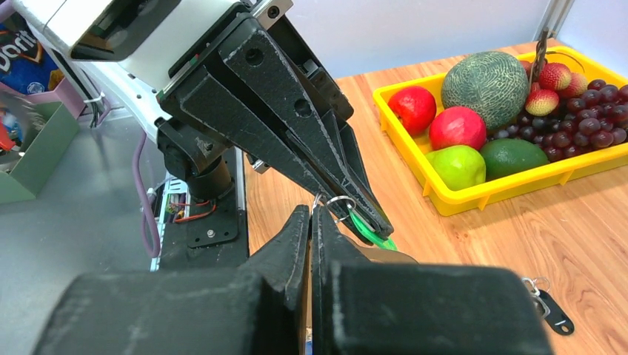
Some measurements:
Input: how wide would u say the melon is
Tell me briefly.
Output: The melon has a width of 11 cm.
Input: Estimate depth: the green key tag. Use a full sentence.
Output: The camera is separated from the green key tag by 17 cm.
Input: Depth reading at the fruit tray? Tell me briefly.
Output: The depth at the fruit tray is 38 cm.
